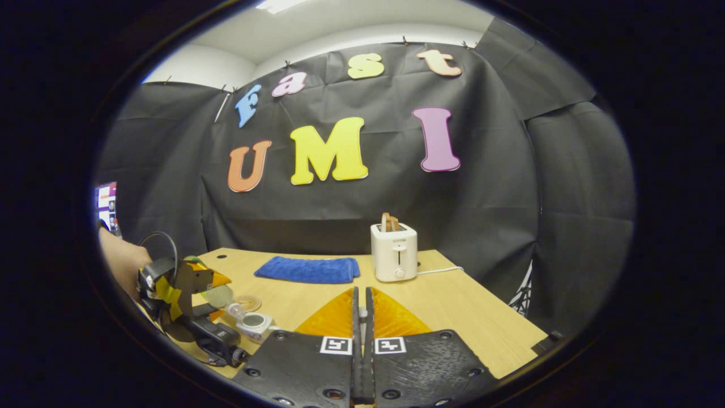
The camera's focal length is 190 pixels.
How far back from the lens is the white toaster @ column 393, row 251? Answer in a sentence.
From where the picture was taken, the white toaster @ column 393, row 251 is about 47.6 cm away.
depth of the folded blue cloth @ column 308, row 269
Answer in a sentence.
The camera depth at the folded blue cloth @ column 308, row 269 is 57.3 cm.
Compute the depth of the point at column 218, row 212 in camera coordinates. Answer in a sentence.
The point at column 218, row 212 is at a depth of 85.8 cm.
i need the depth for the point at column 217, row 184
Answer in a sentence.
The point at column 217, row 184 appears at a camera distance of 84.3 cm.
